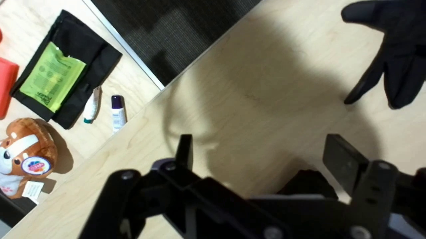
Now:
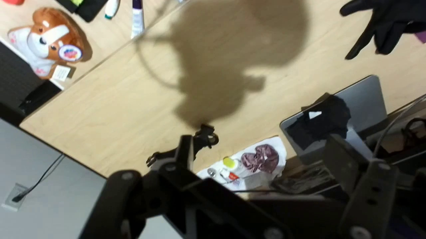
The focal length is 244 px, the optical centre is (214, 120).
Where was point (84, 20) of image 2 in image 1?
[62, 127]
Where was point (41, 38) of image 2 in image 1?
[5, 152]
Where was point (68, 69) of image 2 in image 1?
[41, 183]
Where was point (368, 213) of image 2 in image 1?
on the gripper
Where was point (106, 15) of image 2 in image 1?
[85, 119]
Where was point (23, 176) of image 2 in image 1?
out of view
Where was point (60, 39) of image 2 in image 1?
[25, 151]
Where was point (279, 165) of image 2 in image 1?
out of view
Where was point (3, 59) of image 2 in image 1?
hidden
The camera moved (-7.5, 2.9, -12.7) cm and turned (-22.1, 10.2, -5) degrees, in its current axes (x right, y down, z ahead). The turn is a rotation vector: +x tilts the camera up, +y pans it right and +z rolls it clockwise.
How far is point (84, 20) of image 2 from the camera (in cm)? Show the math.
In image 1: (62, 127)
Lens distortion: small
With the camera's turn undone = (62, 127) rotated by (22.1, -10.2, 5) degrees = (-20, 3)
Disparity in x = -20 - 84 = -104 px
Pixels from centre = -20 - 214 = -234 px
Depth = (focal length · move right - pixels from centre · move ahead) / disparity = (244 · (-7.5) - (-234) · (-12.7)) / (-104) = (-1830 - 2971.8) / (-104) = -4801.8 / (-104) = 46.2 cm
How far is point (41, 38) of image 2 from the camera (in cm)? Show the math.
In image 1: (5, 152)
Lens distortion: small
With the camera's turn undone = (5, 152) rotated by (22.1, -10.2, 5) degrees = (-96, 27)
Disparity in x = -96 - 41 = -137 px
Pixels from centre = -96 - 214 = -310 px
Depth = (focal length · move right - pixels from centre · move ahead) / disparity = (244 · (-7.5) - (-310) · (-12.7)) / (-137) = (-1830 - 3937) / (-137) = -5767 / (-137) = 42.1 cm
